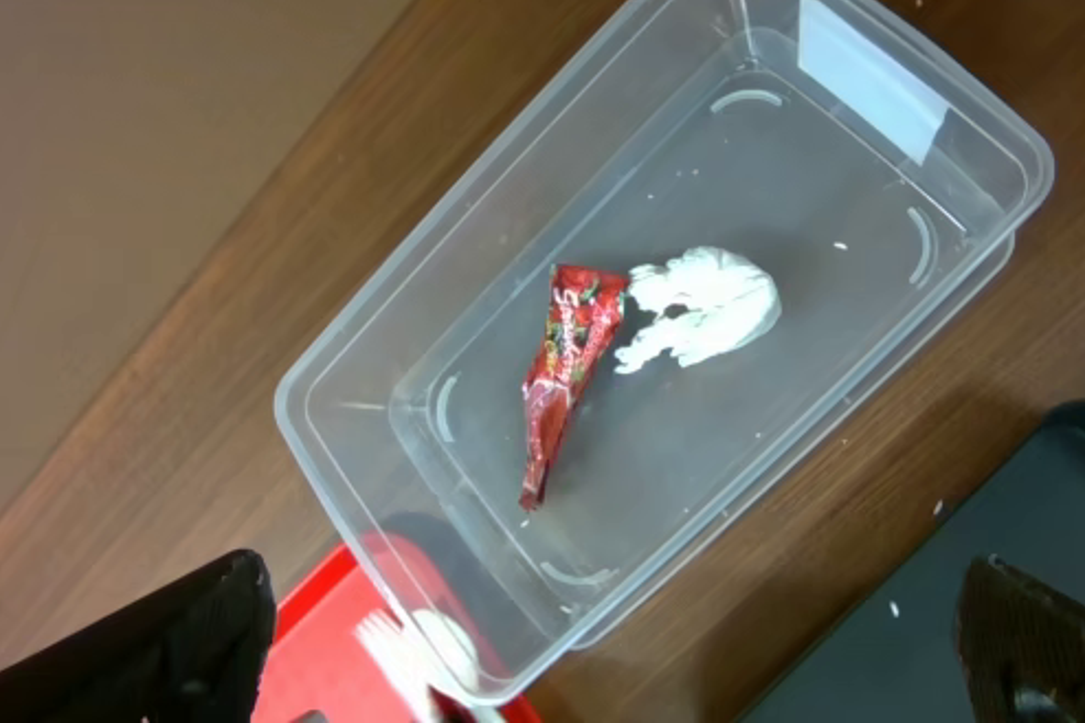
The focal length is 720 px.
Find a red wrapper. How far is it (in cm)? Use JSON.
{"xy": [587, 291], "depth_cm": 38.7}
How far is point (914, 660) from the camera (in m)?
0.334
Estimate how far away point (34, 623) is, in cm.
51.4
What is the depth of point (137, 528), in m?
0.496
